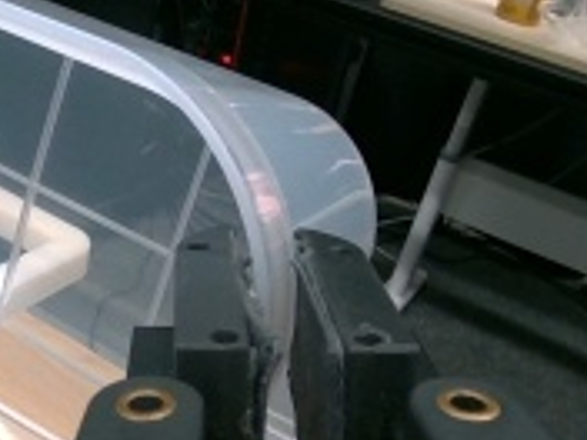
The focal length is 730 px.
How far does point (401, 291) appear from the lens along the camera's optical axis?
5.491 ft

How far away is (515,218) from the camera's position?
1545 mm

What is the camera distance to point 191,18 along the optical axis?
173.5 centimetres

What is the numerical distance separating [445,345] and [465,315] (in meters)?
0.15

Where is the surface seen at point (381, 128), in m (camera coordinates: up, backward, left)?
(0.238, -1.937, -0.223)

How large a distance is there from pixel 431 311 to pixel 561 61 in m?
0.85

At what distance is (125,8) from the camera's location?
1.41m

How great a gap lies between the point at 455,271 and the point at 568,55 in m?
0.95

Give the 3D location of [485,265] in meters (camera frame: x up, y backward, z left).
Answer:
(-0.118, -1.942, -0.487)

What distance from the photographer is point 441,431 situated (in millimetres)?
69

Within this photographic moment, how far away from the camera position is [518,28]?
107.0cm

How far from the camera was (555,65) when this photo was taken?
3.037ft

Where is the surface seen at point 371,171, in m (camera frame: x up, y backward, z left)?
(0.131, -2.026, -0.207)

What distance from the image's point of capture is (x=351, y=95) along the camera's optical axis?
1901 millimetres

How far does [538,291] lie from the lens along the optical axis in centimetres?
189.8

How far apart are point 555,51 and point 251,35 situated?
1051mm
